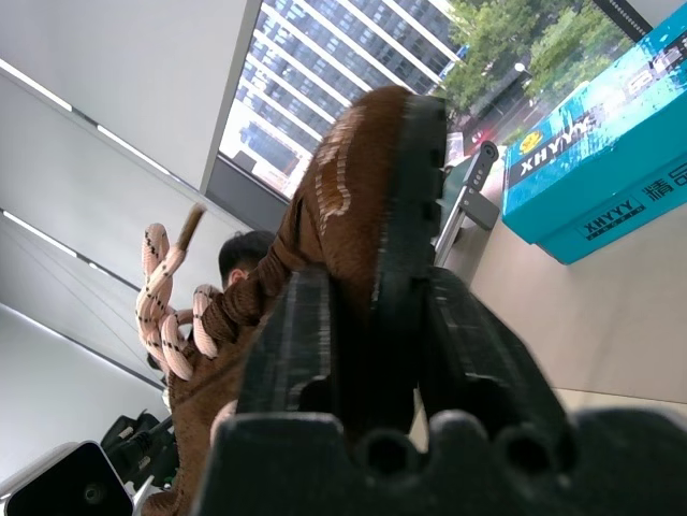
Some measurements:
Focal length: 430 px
Q1. How far off is the spot at pixel x=549, y=174 from whoever took this picture in centimetres?
A1. 39.9

Q2. depth of the spot at pixel x=357, y=255
Measure in centimetres.
A2. 8.5

Q3. Quick check: how far is the spot at pixel x=546, y=169 from the spot at pixel x=357, y=255 in centimetres?
A3. 38.5

Q4. what's the gap in depth from the spot at pixel x=421, y=204 to the spot at pixel x=565, y=335
Measure in centimetres.
A4. 30.3

Q5. Compute the depth of the spot at pixel x=406, y=316 in camera coordinates. Measure in centimetres.
A5. 8.3

Q6. Depth of the spot at pixel x=546, y=169 from the viewer in centimetres?
A6. 40.6

Q7. Tell me the distance between the spot at pixel x=565, y=335 and the spot at pixel x=406, y=316. Measure in centimetres.
A7. 36.7

Q8. How far away from the viewer does the spot at pixel x=572, y=287 sit in centimetres?
A8. 41.9

